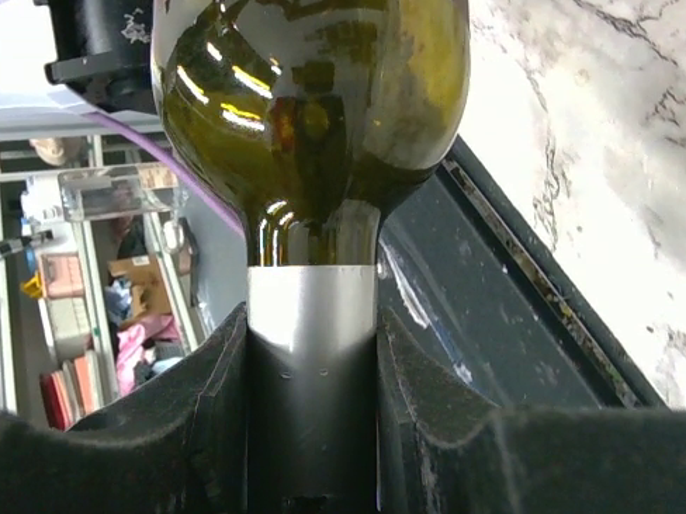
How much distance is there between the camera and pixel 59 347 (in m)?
2.10

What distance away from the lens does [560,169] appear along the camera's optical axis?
20.3 cm

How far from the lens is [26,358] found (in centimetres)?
207.7

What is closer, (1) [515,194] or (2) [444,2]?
(2) [444,2]

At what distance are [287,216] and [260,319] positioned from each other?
0.87 inches

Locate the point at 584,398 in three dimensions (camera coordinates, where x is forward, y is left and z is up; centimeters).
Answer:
(21.3, -9.3, -5.5)

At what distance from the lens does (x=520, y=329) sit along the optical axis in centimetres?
23.8

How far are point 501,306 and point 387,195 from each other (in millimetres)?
148

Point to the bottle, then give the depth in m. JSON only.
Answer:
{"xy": [311, 73], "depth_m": 0.099}

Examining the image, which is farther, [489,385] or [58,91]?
[58,91]

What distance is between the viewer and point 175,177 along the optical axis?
30.76 inches

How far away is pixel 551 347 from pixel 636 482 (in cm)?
20.6

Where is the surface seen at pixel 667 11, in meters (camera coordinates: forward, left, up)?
(0.159, -0.095, 0.072)

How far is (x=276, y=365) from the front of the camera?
0.11 metres

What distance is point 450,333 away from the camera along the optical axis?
0.28 m

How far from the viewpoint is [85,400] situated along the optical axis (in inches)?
74.75

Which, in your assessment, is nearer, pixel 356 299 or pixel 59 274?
pixel 356 299
